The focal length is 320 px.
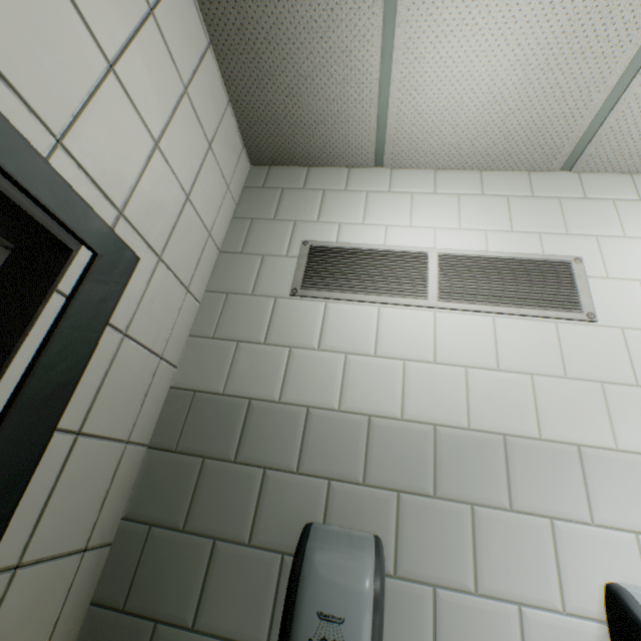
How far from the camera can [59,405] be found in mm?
888

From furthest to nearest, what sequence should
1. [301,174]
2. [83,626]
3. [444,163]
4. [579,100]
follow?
[301,174] > [444,163] > [579,100] > [83,626]

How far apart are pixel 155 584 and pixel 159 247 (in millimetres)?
1202

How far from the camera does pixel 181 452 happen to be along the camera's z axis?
50.6 inches

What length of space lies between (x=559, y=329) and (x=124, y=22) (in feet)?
6.32

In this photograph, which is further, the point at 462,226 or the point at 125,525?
the point at 462,226

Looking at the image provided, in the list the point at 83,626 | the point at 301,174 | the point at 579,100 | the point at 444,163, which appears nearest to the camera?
the point at 83,626

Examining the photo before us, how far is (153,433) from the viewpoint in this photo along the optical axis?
1.33m

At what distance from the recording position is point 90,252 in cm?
96

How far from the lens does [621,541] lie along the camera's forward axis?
1.03 m

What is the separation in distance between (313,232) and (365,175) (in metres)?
0.51

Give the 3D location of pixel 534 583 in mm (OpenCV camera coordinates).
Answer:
(668, 822, 1002)

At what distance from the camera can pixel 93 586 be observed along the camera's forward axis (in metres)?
1.10

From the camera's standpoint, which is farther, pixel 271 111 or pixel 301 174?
pixel 301 174

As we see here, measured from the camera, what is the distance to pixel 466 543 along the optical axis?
3.49 feet

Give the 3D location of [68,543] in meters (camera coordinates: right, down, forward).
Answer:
(-0.77, 0.68, 0.98)

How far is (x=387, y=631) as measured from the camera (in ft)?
3.23

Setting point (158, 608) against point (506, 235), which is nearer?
point (158, 608)

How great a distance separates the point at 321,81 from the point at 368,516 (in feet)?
6.20

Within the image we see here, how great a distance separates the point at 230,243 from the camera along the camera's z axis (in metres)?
1.76

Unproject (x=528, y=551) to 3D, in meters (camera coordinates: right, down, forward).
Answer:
(0.67, 0.75, 1.04)

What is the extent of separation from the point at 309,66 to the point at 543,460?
1.92 m

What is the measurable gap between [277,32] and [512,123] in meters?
1.18
